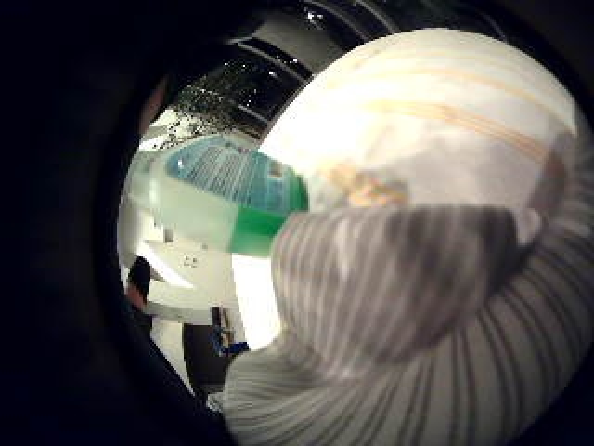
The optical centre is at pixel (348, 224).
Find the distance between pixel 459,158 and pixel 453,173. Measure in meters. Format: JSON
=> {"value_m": 0.010}
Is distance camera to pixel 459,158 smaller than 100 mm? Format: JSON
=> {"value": true}
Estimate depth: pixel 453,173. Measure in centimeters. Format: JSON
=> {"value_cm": 6.3}
